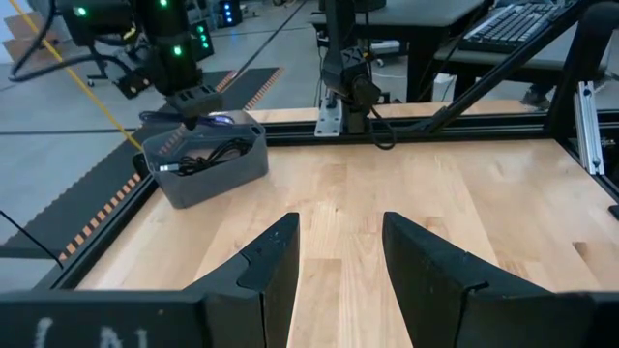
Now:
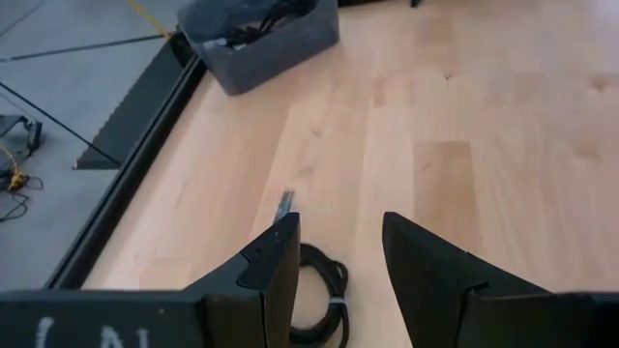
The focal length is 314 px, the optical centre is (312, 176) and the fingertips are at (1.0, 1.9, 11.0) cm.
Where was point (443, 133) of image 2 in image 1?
[326, 253]
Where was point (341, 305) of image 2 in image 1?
out of view
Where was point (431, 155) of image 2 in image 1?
[315, 268]
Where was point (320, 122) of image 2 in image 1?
[242, 236]
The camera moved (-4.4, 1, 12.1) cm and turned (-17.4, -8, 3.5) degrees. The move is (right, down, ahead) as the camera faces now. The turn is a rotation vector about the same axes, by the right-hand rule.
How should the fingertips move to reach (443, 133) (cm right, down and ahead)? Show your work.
Match in image 1: (326, 253)
Lens distortion: small
With the camera's turn undone = (326, 253) rotated by (17.4, 8, -3.5) degrees = (372, 154)
Parallax in x = 372 - 443 = -71 px
Pixels from centre = 372 - 312 = 60 px
Depth = (focal length · move right - pixels from centre · move ahead) / parallax = (314 · (-4.4) - 60 · 12.1) / (-71) = (-1381.6 - 726) / (-71) = -2107.6 / (-71) = 29.7 cm
Right of the camera = (x - centre x) · depth / focal length = (443 - 312) · 29.7 / 314 = 12.4 cm
Down from the camera = (y - centre y) · depth / focal length = (133 - 176) · 29.7 / 314 = -4.1 cm
Offset = (right, down, depth) - fingertips = (12.4, -4.1, 29.7) - (1.0, 1.9, 11.0) = (11.4, -6.0, 18.7) cm
Between the fingers? no
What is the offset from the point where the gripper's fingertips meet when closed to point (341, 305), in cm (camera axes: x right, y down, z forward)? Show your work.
Match in image 1: out of view, so can't triangulate
Depth by eye ≈ 21.6 cm
Right of the camera = (x - centre x) · depth / focal length = (341 - 312) · 21.6 / 314 = 2.0 cm
Down from the camera = (y - centre y) · depth / focal length = (305 - 176) · 21.6 / 314 = 8.9 cm
Offset = (right, down, depth) - fingertips = (2.0, 8.9, 21.6) - (1.0, 1.9, 11.0) = (1.0, 7.0, 10.6) cm
Between the fingers? no
